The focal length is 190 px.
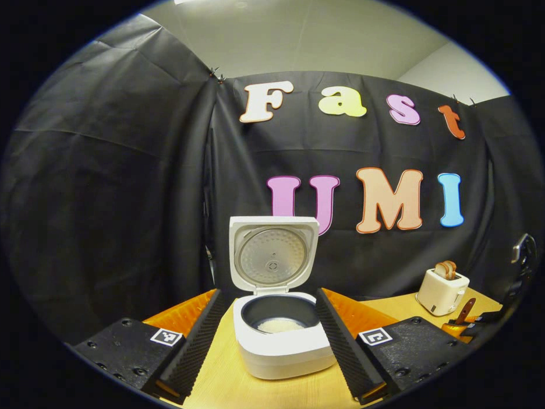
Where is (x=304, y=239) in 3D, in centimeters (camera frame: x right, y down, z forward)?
(8.2, 10.2, 46.8)

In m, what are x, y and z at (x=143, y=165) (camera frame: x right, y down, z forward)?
(-0.386, -0.135, 0.450)

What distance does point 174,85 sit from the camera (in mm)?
527

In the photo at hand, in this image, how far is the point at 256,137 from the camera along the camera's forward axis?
2.752ft

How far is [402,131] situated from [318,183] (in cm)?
55.3

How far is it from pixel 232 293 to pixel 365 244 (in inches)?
25.94

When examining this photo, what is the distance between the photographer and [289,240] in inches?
18.24

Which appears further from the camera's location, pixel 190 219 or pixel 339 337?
pixel 190 219

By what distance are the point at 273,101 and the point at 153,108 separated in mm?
604

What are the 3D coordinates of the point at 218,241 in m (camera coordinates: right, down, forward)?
(-0.234, 0.181, 0.768)

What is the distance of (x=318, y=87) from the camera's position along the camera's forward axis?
0.78 metres

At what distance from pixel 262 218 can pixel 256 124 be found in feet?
2.08

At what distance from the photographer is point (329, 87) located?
0.77m

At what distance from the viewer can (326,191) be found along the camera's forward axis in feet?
2.50

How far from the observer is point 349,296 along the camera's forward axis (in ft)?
2.40

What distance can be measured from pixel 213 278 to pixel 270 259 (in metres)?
0.48

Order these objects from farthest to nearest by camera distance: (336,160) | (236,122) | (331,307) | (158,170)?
1. (236,122)
2. (336,160)
3. (158,170)
4. (331,307)

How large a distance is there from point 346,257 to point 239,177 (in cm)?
62.8

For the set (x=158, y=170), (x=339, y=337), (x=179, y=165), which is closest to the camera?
(x=339, y=337)

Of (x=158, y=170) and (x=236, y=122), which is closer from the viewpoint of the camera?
(x=158, y=170)

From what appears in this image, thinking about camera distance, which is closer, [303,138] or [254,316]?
[254,316]

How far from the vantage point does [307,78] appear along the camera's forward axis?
0.80 m

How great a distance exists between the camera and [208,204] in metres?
0.78
